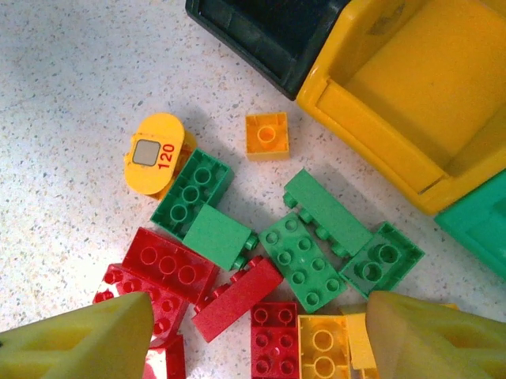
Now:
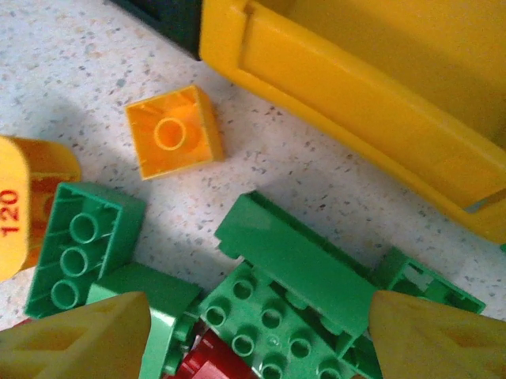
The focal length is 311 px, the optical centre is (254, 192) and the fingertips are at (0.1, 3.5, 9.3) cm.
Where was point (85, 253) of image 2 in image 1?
[198, 190]
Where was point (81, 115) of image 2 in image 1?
[206, 118]
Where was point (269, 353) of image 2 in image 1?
[298, 267]
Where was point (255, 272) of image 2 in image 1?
[303, 212]
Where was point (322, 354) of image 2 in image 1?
[329, 273]
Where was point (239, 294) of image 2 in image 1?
[288, 228]
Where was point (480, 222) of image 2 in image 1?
[424, 201]
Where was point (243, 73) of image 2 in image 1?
[317, 109]
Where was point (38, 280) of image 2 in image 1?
[164, 201]
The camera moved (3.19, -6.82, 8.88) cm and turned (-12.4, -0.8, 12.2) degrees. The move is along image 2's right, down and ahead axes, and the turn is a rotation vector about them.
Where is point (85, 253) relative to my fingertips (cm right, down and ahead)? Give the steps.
Match in image 1: (198, 190)
Lens distortion: small
Corrected for the turn = (198, 190) rotated by (12.4, 0.8, -12.2) degrees = (195, 134)
Shift in y = 134 - 253 = -119 px
Pixels from centre = 134 - 192 = -58 px
Depth = (focal length * move down - pixels from centre * move ahead) / shift = (311 * (-6.82) - (-58) * 8.88) / (-119) = (-2121.02 - (-515.04)) / (-119) = -1605.98 / (-119) = 13.5 cm
Right of the camera = (x - centre x) * depth / focal length = (85 - 254) * 13.5 / 311 = -7.3 cm
Down from the camera = (y - centre y) * depth / focal length = (253 - 192) * 13.5 / 311 = 2.6 cm
Offset = (right, down, depth) - fingertips = (-7.3, 2.6, 13.5) - (0.1, 3.5, 9.3) = (-7.4, -0.9, 4.2) cm
Between the fingers? no
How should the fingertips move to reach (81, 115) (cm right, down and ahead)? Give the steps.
Match in image 1: (206, 118)
Lens distortion: small
Corrected for the turn = (206, 118) rotated by (12.4, 0.8, -12.2) degrees = (184, 55)
Shift in x = 184 - 81 = 103 px
Pixels from centre = 184 - 254 = -70 px
Depth = (focal length * move right - pixels from centre * move ahead) / shift = (311 * 3.19 - (-70) * 8.88) / 103 = (992.09 - (-621.6)) / 103 = 1613.69 / 103 = 15.7 cm
Right of the camera = (x - centre x) * depth / focal length = (81 - 254) * 15.7 / 311 = -8.7 cm
Down from the camera = (y - centre y) * depth / focal length = (115 - 192) * 15.7 / 311 = -3.9 cm
Offset = (right, down, depth) - fingertips = (-8.7, -3.9, 15.7) - (0.1, 3.5, 9.3) = (-8.8, -7.4, 6.4) cm
Between the fingers? no
